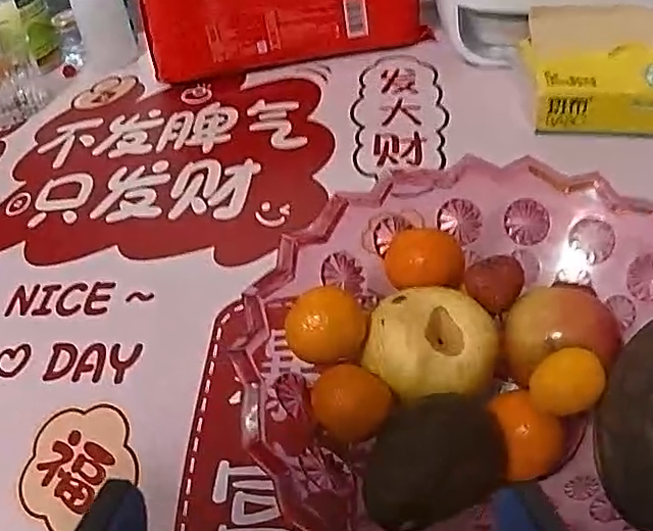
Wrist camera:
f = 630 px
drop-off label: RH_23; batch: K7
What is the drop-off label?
RH_23
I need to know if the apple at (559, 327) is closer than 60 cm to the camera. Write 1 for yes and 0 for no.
1
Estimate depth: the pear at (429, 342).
About 29.9 cm.
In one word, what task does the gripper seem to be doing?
picking
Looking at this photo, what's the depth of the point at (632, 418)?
It's roughly 24.9 cm from the lens.
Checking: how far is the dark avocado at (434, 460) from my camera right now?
The dark avocado at (434, 460) sits about 24.7 cm away.
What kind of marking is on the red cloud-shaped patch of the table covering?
white Chinese characters
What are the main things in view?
fruit, pink tray, red package, yellow box, printed table covering
